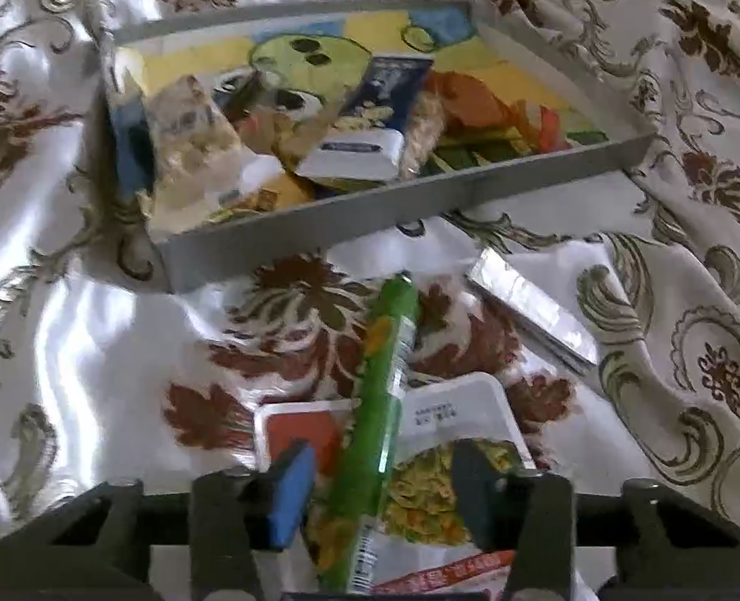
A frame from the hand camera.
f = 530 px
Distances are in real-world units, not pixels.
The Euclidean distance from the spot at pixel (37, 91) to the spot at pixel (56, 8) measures 8.9 cm.
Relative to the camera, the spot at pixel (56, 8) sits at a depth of 31.5 cm.
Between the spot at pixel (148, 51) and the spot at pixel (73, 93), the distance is 7.5 cm.
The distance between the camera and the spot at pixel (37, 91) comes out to 29.6 cm.
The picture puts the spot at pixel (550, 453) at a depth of 19.4 cm.
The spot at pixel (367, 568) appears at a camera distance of 14.3 cm.
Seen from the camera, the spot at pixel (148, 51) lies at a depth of 34.7 cm.
